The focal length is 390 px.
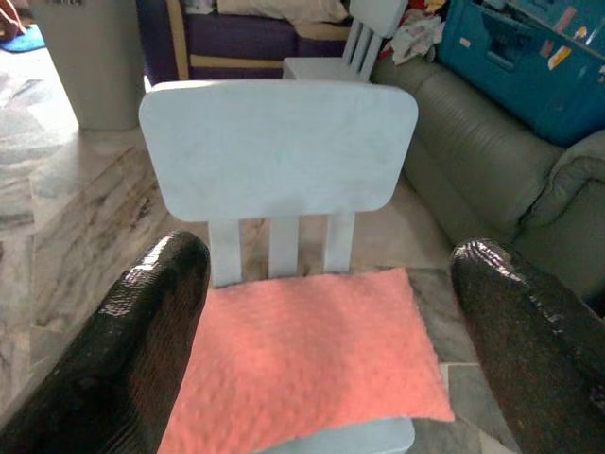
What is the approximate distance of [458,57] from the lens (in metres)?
1.102

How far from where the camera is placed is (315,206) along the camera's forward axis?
0.577m

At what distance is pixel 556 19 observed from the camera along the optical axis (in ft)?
2.681

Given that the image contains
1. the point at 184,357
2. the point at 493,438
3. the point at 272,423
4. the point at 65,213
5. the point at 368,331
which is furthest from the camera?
the point at 65,213

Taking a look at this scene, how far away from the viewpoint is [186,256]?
8.9 centimetres

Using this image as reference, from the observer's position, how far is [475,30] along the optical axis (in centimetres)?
103.3

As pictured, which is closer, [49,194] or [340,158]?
[340,158]

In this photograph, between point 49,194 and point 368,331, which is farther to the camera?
point 49,194

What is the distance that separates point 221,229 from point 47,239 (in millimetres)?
784

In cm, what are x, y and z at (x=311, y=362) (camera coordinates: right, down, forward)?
(0.4, 17.4, 50.0)

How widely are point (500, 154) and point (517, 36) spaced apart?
0.913 ft

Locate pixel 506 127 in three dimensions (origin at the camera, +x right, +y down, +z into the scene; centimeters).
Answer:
(46.9, -23.7, 92.1)

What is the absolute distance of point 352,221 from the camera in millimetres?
616

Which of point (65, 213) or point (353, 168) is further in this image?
point (65, 213)

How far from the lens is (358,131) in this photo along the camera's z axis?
0.533 metres

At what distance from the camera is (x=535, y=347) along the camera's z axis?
0.224ft

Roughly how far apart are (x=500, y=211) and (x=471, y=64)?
431 mm

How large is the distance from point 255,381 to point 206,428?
0.075 meters

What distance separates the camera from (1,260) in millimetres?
1008

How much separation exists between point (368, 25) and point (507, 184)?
0.831m

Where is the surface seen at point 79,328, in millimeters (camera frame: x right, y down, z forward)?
(-37, 16, 62)

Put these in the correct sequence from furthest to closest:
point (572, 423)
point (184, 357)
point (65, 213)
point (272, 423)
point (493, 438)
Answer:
1. point (65, 213)
2. point (493, 438)
3. point (272, 423)
4. point (184, 357)
5. point (572, 423)

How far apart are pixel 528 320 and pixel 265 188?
19.23 inches
